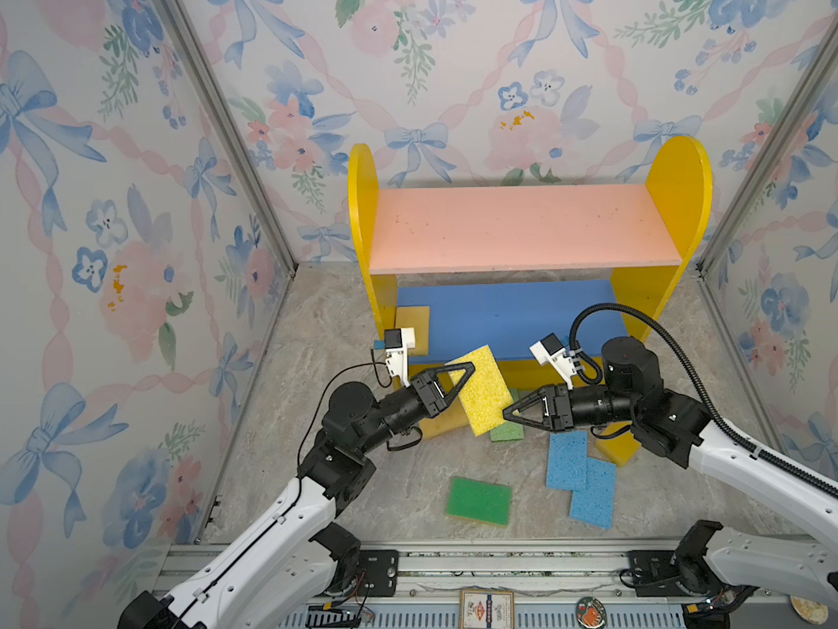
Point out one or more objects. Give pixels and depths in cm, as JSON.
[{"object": "dark green sponge", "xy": [482, 501], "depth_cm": 82.1}, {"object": "round dark badge", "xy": [591, 614], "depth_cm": 71.2}, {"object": "aluminium rail base", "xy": [560, 587], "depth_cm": 74.5}, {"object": "square printed card", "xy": [482, 611], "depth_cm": 70.4}]
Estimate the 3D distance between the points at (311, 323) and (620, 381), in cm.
80.5
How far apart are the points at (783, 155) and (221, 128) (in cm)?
122.0
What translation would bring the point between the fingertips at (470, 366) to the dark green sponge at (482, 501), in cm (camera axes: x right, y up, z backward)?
2.2, -27.2, -13.4
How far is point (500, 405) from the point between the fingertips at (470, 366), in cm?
7.6
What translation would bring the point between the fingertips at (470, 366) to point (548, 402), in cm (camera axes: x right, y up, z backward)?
11.1, -4.2, 6.9
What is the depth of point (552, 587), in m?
0.746
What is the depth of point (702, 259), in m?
1.240
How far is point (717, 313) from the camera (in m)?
1.174
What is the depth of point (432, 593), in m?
0.740
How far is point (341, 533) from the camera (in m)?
0.682
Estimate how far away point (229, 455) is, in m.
0.934
